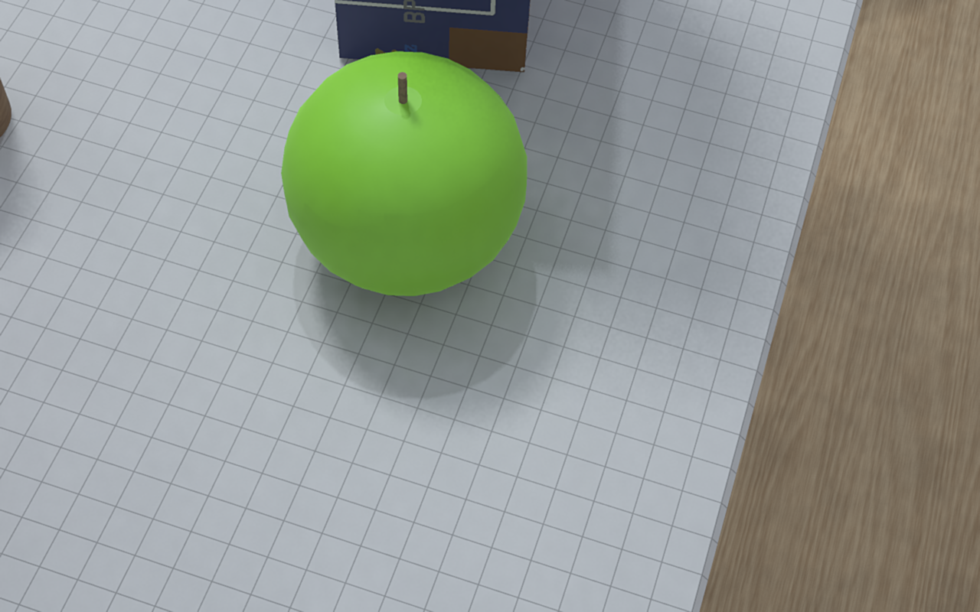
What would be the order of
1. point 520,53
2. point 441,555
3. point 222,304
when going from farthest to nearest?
point 520,53, point 222,304, point 441,555

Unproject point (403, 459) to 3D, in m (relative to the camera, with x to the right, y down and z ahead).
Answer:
(-0.025, 0.043, 0.408)

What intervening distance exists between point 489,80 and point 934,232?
3.173 ft

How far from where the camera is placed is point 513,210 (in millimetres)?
408

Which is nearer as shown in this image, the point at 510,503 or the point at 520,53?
the point at 510,503

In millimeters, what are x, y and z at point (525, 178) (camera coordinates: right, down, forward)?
(10, -36, 413)

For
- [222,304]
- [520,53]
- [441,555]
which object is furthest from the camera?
[520,53]

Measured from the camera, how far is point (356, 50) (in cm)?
48.2

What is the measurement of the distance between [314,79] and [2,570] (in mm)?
189

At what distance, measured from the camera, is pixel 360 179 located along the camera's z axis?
1.271 feet

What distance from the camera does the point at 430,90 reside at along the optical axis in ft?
1.300

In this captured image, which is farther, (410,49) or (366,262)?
(410,49)

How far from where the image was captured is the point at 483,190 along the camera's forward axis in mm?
395

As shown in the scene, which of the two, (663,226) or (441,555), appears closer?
(441,555)

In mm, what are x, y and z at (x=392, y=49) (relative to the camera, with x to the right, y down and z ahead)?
(-32, -85, 481)

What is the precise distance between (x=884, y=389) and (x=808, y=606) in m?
0.219

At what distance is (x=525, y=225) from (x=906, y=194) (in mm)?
1007

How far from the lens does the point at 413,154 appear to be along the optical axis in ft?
1.269

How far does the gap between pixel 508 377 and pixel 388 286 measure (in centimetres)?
4.6

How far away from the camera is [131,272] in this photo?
1.439ft

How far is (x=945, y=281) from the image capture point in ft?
4.352

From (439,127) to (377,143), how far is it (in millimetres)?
17

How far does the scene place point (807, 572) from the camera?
1.169 metres
